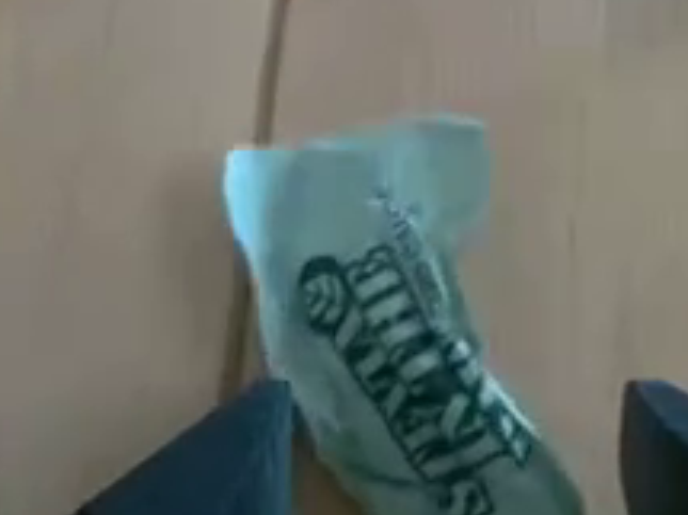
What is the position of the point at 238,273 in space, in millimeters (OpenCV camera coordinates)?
(-12, 2, 119)

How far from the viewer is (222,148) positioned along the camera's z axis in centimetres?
12.2

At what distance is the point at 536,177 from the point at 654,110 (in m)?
0.019

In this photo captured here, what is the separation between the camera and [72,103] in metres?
0.121

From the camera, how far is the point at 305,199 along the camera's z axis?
11.3cm

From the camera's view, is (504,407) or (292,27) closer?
(504,407)

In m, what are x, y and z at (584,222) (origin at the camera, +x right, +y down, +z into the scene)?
(0.029, -0.004, 0.126)

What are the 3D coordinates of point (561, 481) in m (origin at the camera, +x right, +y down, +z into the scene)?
(0.022, 0.023, 0.104)

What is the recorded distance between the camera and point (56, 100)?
0.397ft

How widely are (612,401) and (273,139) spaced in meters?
0.050

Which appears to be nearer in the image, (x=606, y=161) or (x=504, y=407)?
(x=504, y=407)

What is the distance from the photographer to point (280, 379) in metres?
0.110

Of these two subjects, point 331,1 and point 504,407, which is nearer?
point 504,407

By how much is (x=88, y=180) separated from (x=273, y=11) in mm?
31

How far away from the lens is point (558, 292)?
12.3 centimetres

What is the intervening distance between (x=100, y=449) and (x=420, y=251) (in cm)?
4.0

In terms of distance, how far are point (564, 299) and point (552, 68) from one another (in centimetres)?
3.0

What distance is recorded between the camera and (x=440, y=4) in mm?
131

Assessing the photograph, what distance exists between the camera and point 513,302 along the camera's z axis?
122mm

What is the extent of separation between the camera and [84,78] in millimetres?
122
